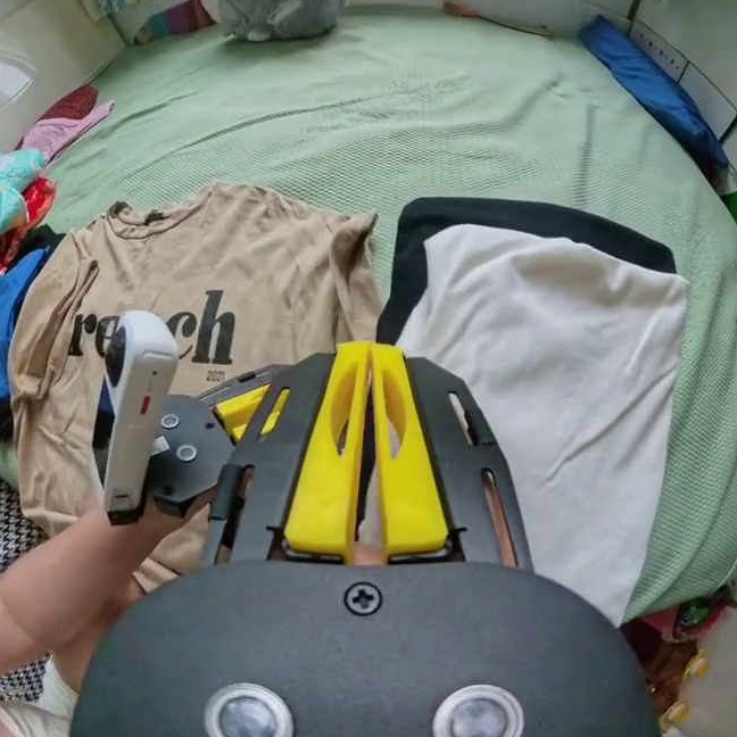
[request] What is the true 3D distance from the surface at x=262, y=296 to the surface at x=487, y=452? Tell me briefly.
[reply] Roughly 0.346 meters.
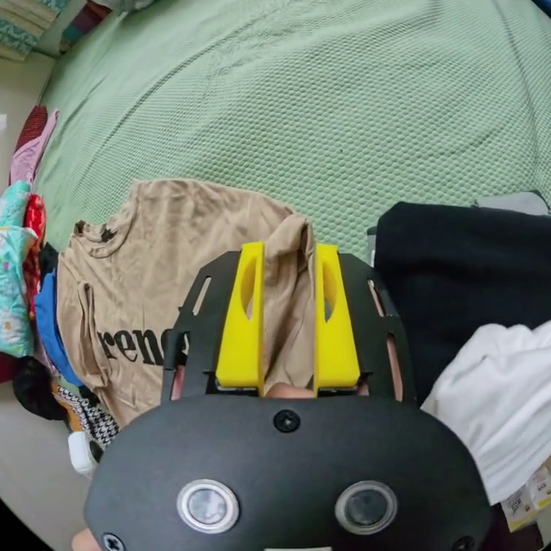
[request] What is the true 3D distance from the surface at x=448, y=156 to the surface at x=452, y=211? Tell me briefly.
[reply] Roughly 0.120 meters.
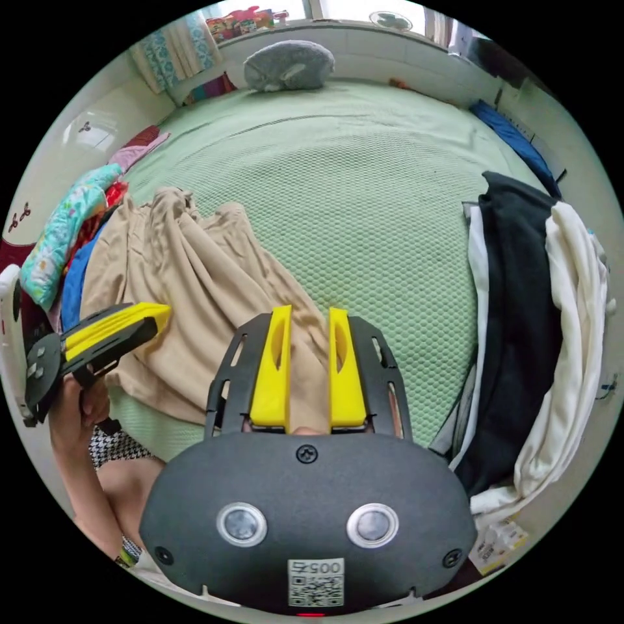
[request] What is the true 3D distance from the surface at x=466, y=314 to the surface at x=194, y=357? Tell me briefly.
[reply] Roughly 0.297 meters.
